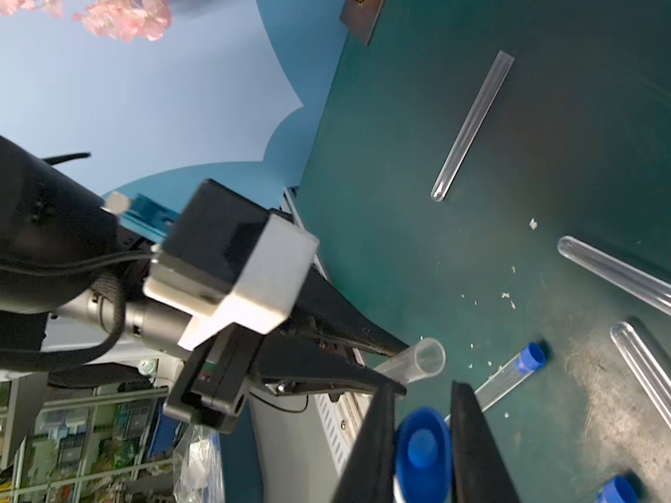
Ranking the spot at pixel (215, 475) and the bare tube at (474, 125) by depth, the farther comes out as the spot at pixel (215, 475).
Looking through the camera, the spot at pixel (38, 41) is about 58.7 centimeters away.
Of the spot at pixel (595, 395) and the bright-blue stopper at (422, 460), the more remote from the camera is the spot at pixel (595, 395).
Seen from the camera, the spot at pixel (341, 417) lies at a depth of 53.9 centimeters.
